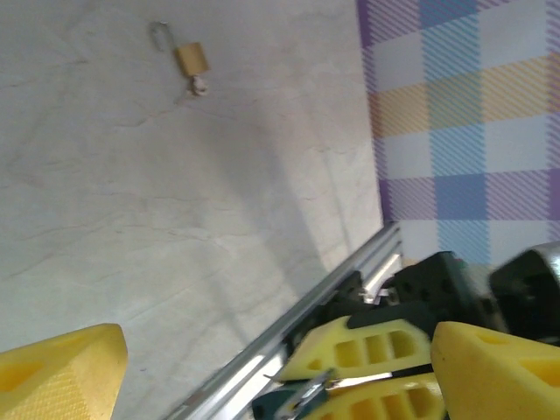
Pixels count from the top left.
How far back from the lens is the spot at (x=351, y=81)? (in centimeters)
Its depth is about 54.9 cm.
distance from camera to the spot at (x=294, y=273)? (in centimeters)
I'd say 42.4 cm.
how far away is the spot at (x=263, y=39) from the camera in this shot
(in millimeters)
Its depth is about 381 mm.
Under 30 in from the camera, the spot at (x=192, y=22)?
Yep.
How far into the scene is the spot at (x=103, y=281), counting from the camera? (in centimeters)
Roughly 24.3 cm.
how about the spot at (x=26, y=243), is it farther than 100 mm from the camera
Yep.
